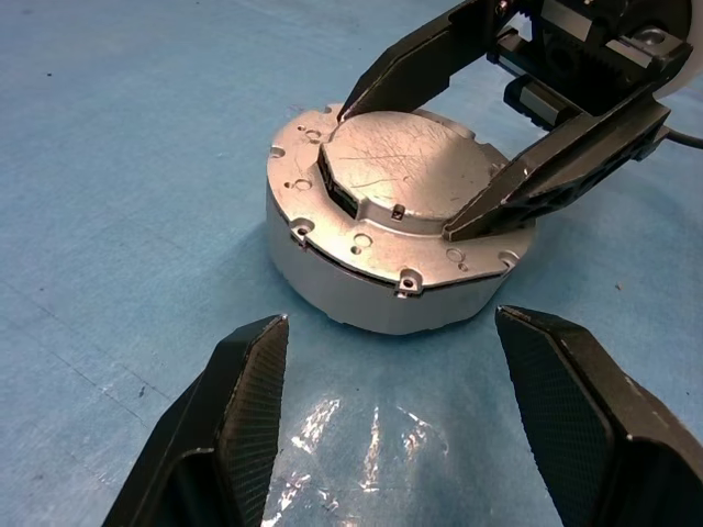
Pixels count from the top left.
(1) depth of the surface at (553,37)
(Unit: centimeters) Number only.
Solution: 14.6
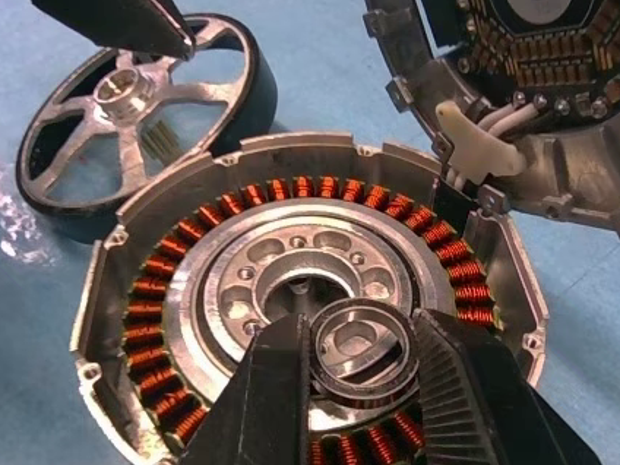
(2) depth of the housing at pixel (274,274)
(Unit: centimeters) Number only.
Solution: 11.8
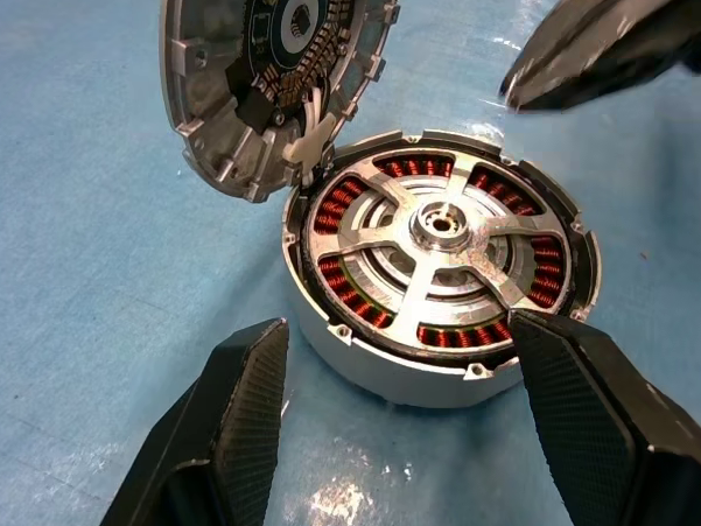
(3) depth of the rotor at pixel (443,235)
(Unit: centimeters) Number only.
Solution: 12.7
